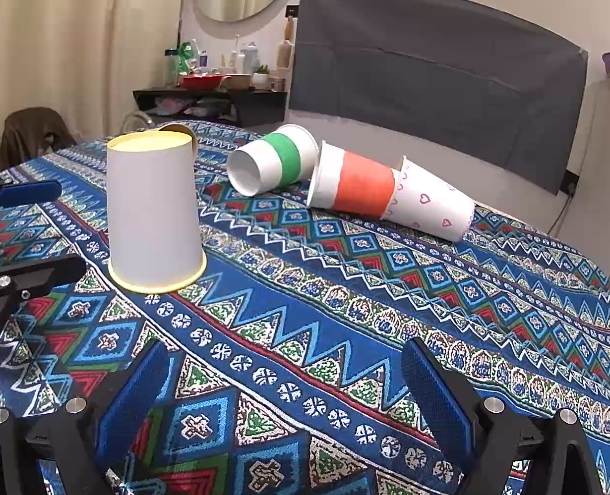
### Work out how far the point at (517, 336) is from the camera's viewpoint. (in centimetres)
19.5 cm

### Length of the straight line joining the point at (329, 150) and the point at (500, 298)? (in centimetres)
21.3 cm

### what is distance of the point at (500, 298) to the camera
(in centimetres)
23.5 cm

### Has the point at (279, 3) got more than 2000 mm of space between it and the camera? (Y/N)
N

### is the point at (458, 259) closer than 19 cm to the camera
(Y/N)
N

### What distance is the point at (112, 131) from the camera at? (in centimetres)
111.4 cm

